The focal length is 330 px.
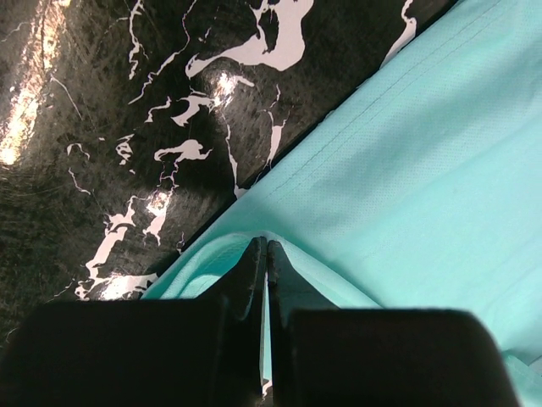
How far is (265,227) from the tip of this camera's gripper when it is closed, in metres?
0.029

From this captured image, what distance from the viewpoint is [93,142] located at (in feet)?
0.426

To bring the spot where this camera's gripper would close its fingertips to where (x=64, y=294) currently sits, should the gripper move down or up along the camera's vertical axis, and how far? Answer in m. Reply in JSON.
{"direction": "down", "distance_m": 0.024}

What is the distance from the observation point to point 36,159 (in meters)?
0.127

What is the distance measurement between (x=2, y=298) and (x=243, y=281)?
13.2 centimetres

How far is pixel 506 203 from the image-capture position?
9.43 inches

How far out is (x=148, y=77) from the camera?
124 mm

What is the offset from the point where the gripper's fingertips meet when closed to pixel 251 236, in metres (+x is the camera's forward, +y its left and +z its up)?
(0.021, 0.009, 0.004)

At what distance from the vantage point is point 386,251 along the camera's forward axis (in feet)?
0.750

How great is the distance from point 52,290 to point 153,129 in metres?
0.095

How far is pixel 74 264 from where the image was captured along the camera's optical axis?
0.507 ft

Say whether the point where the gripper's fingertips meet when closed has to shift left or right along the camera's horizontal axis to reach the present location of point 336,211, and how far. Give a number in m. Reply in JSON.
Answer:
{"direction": "right", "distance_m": 0.038}

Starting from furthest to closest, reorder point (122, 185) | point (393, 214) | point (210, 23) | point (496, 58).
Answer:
point (393, 214)
point (496, 58)
point (122, 185)
point (210, 23)

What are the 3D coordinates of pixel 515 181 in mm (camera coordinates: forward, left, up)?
(228, -170, 18)

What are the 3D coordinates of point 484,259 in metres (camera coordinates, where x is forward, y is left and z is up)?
(0.273, -0.177, -0.044)

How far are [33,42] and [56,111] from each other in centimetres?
2.3

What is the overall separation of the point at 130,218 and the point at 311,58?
0.107 meters

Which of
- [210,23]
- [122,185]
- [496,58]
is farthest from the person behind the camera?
[496,58]

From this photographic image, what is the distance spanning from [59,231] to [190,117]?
7.7 cm

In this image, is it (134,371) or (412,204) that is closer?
(134,371)

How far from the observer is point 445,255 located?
0.254 m

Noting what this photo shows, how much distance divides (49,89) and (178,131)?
4.7 centimetres

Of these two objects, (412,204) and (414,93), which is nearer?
(414,93)

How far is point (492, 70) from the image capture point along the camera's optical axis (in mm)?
168

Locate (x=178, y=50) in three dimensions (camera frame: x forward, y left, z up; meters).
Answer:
(0.123, 0.035, 0.058)

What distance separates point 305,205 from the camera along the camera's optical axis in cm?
17.8

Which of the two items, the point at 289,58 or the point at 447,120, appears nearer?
the point at 289,58
